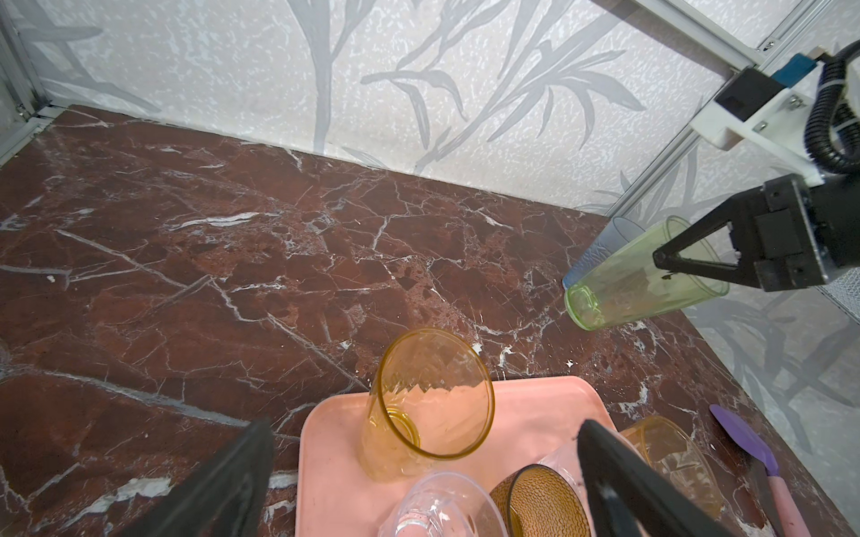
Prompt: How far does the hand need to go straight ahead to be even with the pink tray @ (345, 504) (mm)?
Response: Roughly 86 mm ahead of the tips.

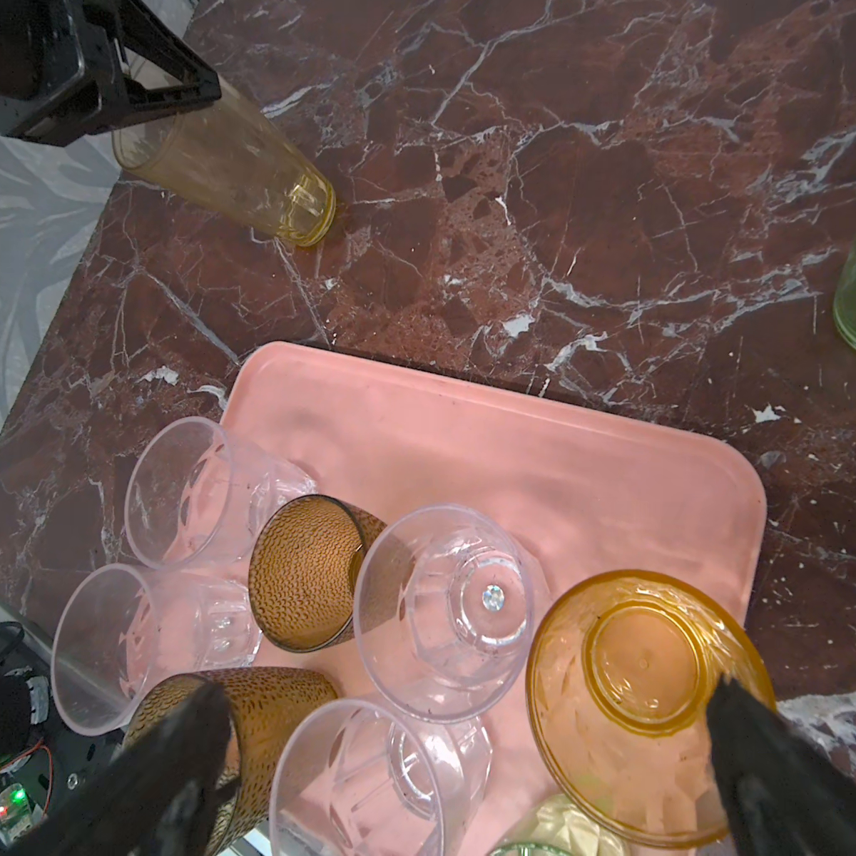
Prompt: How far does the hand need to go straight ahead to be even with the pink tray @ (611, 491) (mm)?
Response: Roughly 174 mm ahead of the tips.

